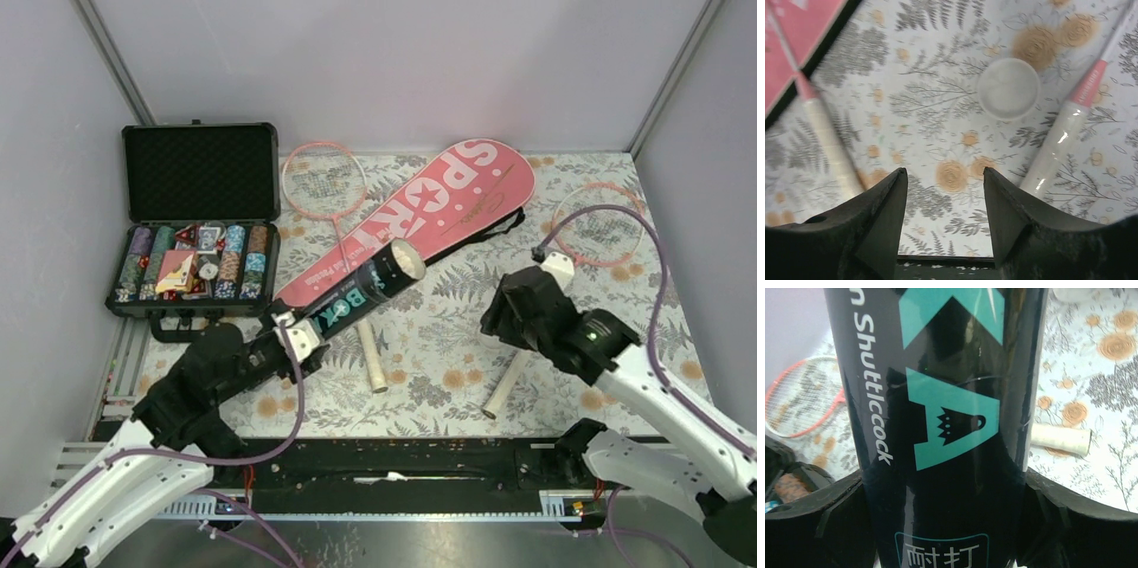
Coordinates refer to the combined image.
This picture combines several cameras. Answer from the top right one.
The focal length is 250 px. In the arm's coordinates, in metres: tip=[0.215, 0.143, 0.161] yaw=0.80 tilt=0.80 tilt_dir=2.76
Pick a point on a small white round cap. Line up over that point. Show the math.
Small white round cap: pixel (1008, 88)
Going straight down, the gripper lands at: (994, 140)
Offset right in the image ≈ 0.014 m
Offset up in the image ≈ 0.058 m
Image right, in the arm's axes = (cos(yaw), sin(yaw)) = (cos(0.80), sin(0.80)) = (0.697, 0.717)
Image up, in the arm's axes = (-sin(yaw), cos(yaw)) = (-0.717, 0.697)
Move = offset right · image right + offset up · image up = 0.014 · (0.697, 0.717) + 0.058 · (-0.717, 0.697) = (-0.032, 0.050) m
New position = tip + move = (0.215, 0.143) + (-0.032, 0.050) = (0.183, 0.193) m
Distance to move = √((-0.032)² + 0.050²) = 0.059 m
Lined up before moving (within 0.02 m)? 0.059 ≥ 0.02, so no
